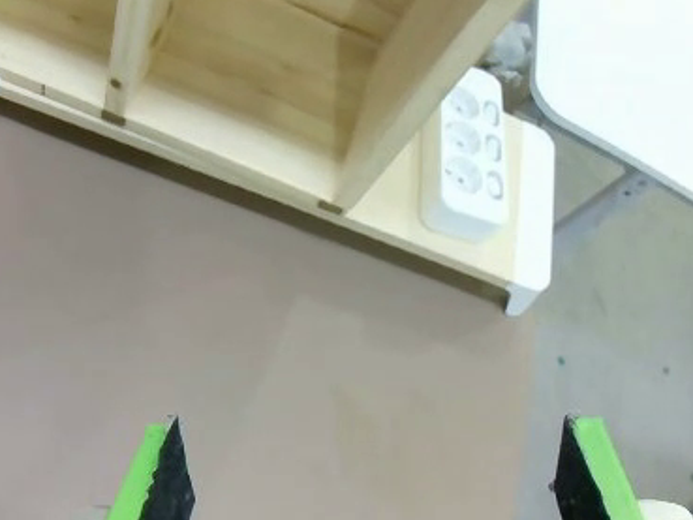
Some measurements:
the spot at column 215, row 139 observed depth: 53 cm
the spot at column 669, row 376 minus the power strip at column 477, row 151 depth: 136 cm
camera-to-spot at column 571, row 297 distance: 193 cm
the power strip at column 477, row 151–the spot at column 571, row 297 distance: 145 cm
